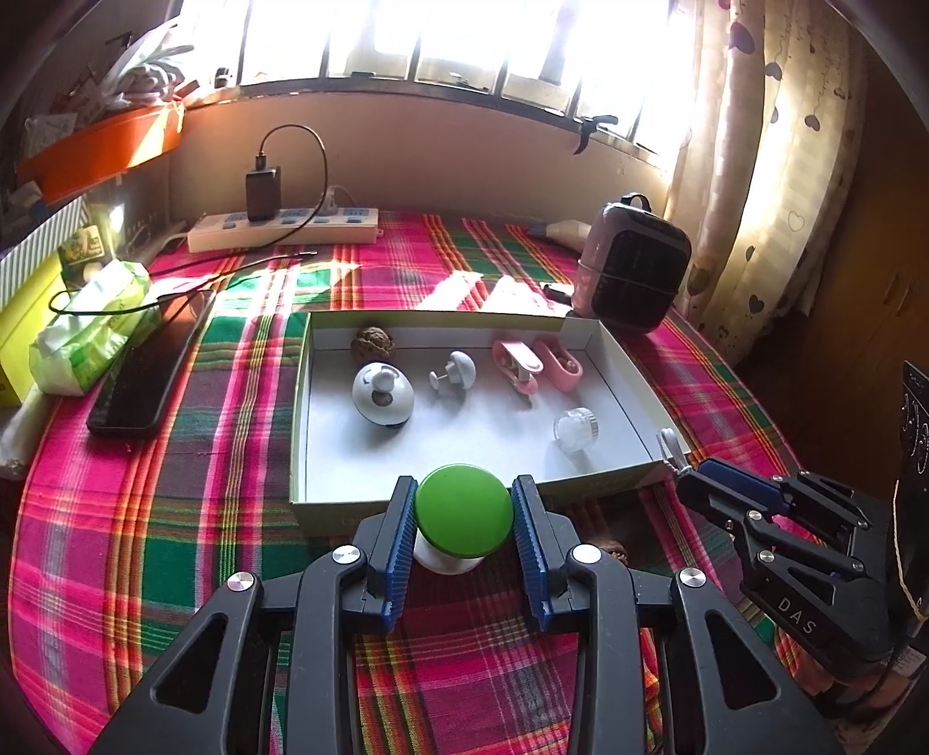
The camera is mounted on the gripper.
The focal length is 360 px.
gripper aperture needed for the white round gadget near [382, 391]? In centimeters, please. 3.9 cm
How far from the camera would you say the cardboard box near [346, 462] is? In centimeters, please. 19.2 cm
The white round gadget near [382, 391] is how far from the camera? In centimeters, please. 20.8 cm
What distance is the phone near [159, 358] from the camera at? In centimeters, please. 20.2 cm
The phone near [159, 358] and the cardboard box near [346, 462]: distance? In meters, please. 0.182 m
